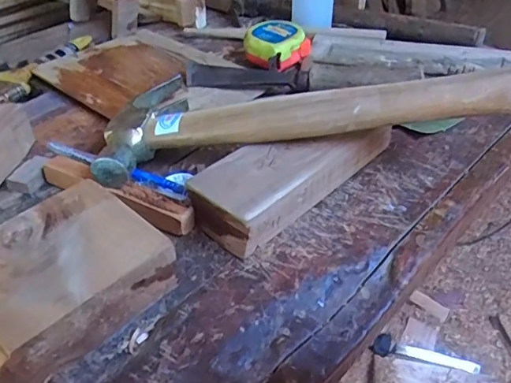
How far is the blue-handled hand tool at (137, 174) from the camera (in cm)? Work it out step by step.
Edges: (49, 142), (187, 194)
Actual size parallel to the image plane ~ 11.1 cm
Size in pixels = sqrt((187 - 49)**2 + (194 - 142)**2) = 147 px
Focal length ~ 470 px
Depth = focal length * actual size / size in pixels = 470 * 11.1 / 147 = 35.5 cm
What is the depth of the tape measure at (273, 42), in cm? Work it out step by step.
Edges: (243, 45), (311, 45)
Actual size parallel to the image plane ~ 7.4 cm
Size in pixels = 311 - 243 = 68 px
Depth = focal length * actual size / size in pixels = 470 * 7.4 / 68 = 51.1 cm
